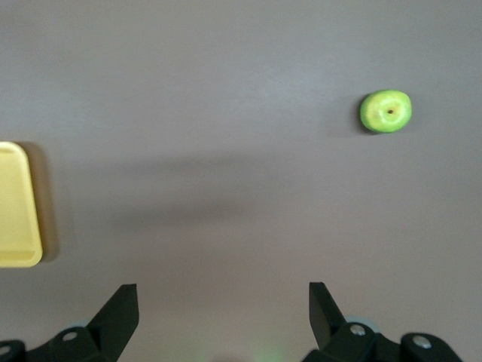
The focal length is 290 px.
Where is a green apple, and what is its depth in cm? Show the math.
Position in the image: (385, 111)
Opposite edges: (385, 90), (385, 132)
Size in pixels = 132 − 90 = 42 px
Real size ≈ 7.2 cm
Distance = focal length × real size ÷ size in pixels = 290 × 7.2 ÷ 42 = 49.7 cm
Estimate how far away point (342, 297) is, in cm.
63.9
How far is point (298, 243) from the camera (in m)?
0.616
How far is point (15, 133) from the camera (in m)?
0.585
